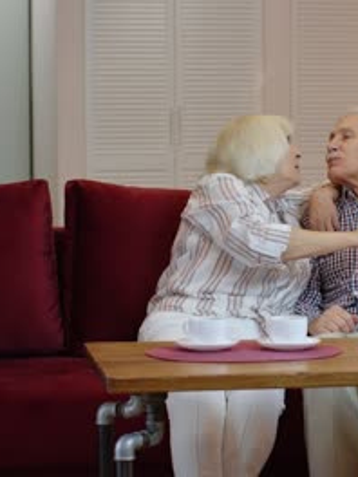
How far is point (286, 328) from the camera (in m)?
3.127
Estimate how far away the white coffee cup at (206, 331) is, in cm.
310.4
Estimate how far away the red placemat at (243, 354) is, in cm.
308.2
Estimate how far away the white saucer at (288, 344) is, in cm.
312.3
